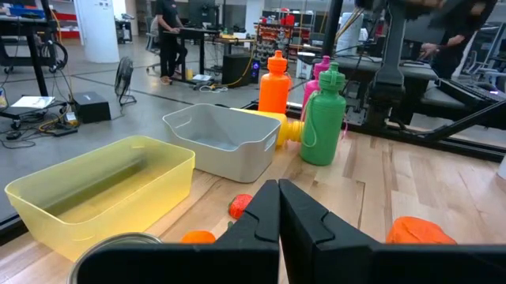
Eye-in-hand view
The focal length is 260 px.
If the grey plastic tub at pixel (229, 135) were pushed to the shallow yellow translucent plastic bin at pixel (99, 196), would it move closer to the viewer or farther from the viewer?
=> closer
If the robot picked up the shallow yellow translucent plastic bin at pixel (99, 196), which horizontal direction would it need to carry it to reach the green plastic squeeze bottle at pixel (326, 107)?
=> right
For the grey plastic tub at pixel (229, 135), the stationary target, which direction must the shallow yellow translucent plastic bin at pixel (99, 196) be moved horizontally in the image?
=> right
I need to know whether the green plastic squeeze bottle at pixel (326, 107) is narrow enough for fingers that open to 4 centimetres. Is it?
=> no
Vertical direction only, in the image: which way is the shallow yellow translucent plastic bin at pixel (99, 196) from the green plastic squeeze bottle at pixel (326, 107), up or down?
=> down
